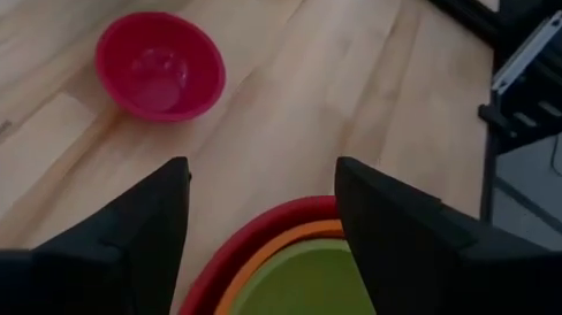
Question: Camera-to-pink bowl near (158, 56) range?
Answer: 371 mm

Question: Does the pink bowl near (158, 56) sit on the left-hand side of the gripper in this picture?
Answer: yes

